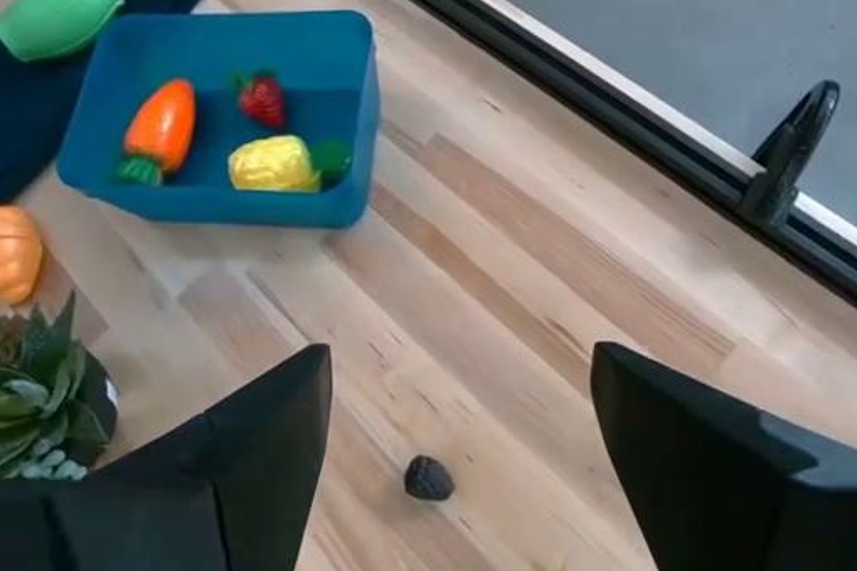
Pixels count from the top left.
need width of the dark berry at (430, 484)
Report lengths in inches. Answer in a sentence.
The width of the dark berry at (430, 484) is 1.0 inches.

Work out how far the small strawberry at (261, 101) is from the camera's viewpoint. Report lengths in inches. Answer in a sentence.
The camera is separated from the small strawberry at (261, 101) by 14.6 inches.

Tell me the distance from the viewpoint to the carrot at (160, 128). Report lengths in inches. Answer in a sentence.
The camera sees the carrot at (160, 128) at a depth of 14.4 inches.

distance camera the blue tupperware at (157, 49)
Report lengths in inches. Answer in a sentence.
The blue tupperware at (157, 49) lies at roughly 14.9 inches from the camera.

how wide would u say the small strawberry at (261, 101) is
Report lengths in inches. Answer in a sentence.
The span of the small strawberry at (261, 101) from edge to edge is 1.2 inches.

